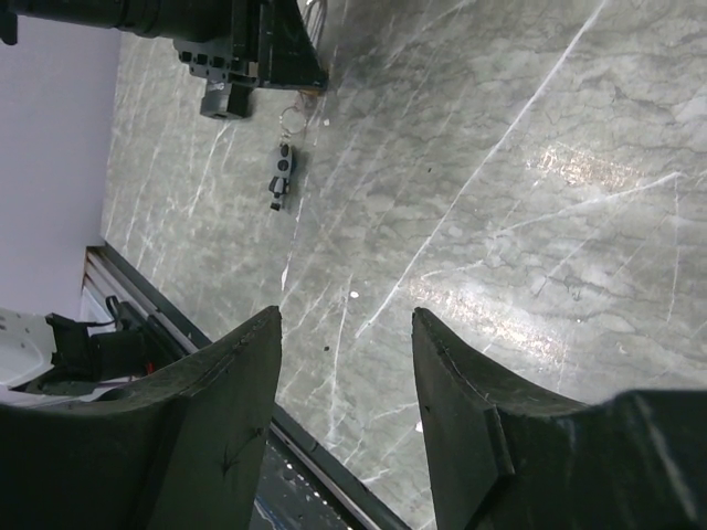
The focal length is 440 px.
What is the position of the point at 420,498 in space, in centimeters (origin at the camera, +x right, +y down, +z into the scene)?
(4.0, 16.1, 29.5)

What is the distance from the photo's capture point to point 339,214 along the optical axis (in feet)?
1.136

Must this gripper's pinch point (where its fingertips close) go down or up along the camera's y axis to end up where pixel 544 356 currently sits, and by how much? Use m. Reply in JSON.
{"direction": "down", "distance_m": 0.033}

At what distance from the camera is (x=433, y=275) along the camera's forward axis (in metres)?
0.288

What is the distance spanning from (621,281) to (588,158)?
0.065m

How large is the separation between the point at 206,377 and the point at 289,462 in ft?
1.131

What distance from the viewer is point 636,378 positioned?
8.24 inches

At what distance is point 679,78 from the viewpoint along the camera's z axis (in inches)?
7.78

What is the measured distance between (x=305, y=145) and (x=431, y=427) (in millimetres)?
310

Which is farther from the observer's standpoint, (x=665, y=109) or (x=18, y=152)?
(x=18, y=152)

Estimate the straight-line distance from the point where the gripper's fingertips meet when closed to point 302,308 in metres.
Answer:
0.235

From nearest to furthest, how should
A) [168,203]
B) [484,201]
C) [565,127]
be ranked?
1. [565,127]
2. [484,201]
3. [168,203]

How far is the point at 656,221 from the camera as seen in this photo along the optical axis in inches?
8.03

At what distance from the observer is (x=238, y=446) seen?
0.098 metres

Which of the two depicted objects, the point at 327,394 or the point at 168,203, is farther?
the point at 168,203

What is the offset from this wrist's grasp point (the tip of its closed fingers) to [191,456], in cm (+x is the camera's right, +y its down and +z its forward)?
(-2.3, 1.4, -7.7)

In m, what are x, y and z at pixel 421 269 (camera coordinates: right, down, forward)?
(0.040, 0.005, 0.294)

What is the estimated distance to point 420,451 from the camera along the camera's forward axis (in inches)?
11.64

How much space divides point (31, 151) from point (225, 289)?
1.523 ft

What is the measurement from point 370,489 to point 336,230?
201mm

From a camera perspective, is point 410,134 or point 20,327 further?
point 20,327

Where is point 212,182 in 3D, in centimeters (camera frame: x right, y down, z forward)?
(-16.5, -8.9, 48.1)

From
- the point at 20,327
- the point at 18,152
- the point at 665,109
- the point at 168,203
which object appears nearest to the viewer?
the point at 665,109

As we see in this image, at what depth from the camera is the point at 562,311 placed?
233mm

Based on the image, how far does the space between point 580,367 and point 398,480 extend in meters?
0.157

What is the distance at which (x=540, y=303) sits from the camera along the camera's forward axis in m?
0.240

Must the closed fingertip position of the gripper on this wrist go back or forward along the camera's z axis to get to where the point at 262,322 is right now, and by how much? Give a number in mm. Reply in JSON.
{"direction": "back", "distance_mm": 24}
